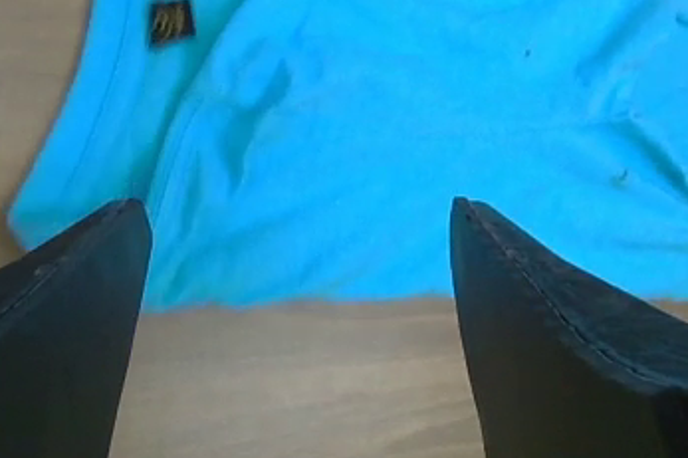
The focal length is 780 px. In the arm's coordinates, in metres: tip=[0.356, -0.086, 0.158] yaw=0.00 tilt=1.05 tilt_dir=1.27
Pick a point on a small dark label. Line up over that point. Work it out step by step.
Small dark label: pixel (171, 20)
Spot straight below the gripper: (129, 208)
Gap right in the image ≈ 0.011 m
Gap up in the image ≈ 0.067 m
Image right, in the arm's axes = (cos(yaw), sin(yaw)) = (cos(0.00), sin(0.00)) = (1.000, 0.000)
Image up, in the arm's axes = (-sin(yaw), cos(yaw)) = (0.000, 1.000)
Move = gap right × image right + gap up × image up = 0.011 × (1.000, 0.000) + 0.067 × (0.000, 1.000) = (0.011, 0.067) m
Target = tip + move = (0.356, -0.086) + (0.011, 0.067) = (0.367, -0.019) m
Length of the move = √(0.011² + 0.067²) = 0.068 m
Lined up already (within 0.02 m)? 0.068 ≥ 0.02, so no
